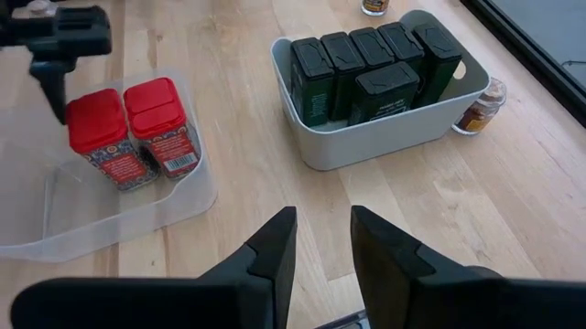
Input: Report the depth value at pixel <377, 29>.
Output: 31.8 centimetres
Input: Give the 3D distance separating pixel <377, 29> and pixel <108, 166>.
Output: 30.3 centimetres
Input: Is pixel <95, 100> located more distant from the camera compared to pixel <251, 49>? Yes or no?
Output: no
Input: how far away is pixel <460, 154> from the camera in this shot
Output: 33.5 centimetres
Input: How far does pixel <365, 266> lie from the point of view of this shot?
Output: 8.6 centimetres
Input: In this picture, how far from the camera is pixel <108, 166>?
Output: 26.9 centimetres
